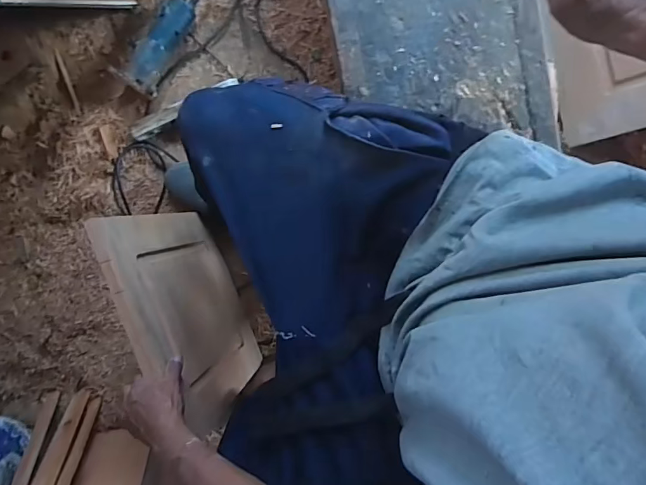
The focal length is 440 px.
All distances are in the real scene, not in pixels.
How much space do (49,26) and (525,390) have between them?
3.780 feet

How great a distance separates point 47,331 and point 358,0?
1.010m

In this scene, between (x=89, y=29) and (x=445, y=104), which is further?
(x=89, y=29)

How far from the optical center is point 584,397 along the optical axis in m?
0.181

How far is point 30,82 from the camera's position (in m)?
0.949

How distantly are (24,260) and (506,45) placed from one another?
3.641 feet

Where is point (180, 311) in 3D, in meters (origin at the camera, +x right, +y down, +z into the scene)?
(-0.263, 0.127, 0.788)

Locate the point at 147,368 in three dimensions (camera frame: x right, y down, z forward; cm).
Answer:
(-26.8, 19.2, 65.0)

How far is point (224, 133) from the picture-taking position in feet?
1.592

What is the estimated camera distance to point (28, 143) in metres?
1.024

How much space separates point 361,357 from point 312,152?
0.233m

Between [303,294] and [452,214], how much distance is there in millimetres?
179

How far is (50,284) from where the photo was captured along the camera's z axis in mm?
1032

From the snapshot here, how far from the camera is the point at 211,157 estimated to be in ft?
1.629

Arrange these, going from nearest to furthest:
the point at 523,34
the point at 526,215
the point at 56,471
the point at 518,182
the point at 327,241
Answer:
1. the point at 526,215
2. the point at 518,182
3. the point at 327,241
4. the point at 523,34
5. the point at 56,471

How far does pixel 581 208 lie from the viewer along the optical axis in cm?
35.0

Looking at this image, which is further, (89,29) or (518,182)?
(89,29)

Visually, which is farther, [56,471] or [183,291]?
[56,471]

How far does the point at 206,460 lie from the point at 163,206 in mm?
675

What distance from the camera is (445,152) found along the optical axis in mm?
422

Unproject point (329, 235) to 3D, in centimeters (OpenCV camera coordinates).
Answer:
(0.6, -0.7, 46.8)

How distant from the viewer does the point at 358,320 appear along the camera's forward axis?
0.493 metres

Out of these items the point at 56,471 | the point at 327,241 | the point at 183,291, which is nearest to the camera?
the point at 327,241
